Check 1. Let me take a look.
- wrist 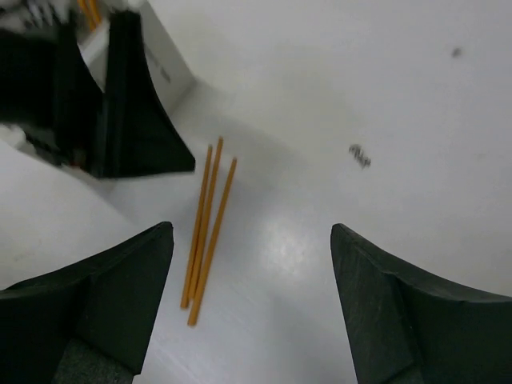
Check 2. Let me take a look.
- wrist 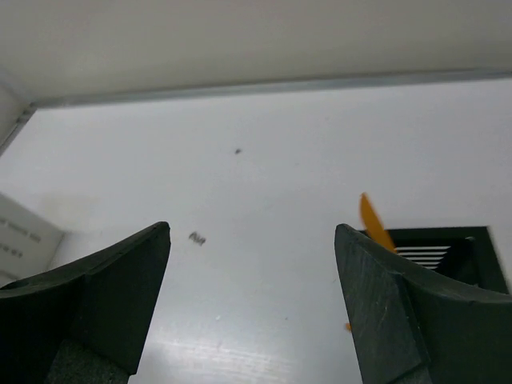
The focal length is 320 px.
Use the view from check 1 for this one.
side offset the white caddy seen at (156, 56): left 115 mm
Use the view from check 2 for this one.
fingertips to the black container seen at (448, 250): 208 mm
